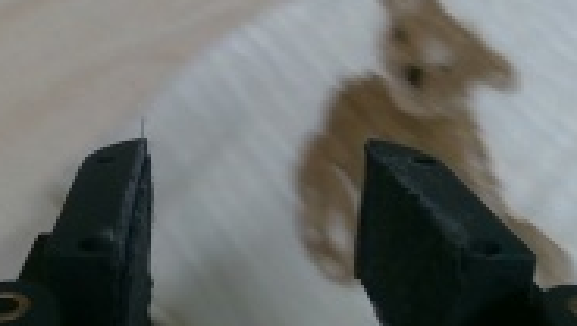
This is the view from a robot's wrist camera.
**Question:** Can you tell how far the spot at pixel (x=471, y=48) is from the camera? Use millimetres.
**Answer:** approx. 183 millimetres

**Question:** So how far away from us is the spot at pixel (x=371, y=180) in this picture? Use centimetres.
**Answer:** approx. 10.3 centimetres

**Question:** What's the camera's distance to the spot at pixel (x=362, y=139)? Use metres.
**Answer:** approx. 0.165 metres

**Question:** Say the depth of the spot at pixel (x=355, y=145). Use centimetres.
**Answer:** approx. 16.4 centimetres

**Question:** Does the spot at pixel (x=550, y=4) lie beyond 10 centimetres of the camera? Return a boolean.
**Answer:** true

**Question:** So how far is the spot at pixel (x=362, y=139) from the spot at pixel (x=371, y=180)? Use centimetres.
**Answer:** approx. 6.3 centimetres

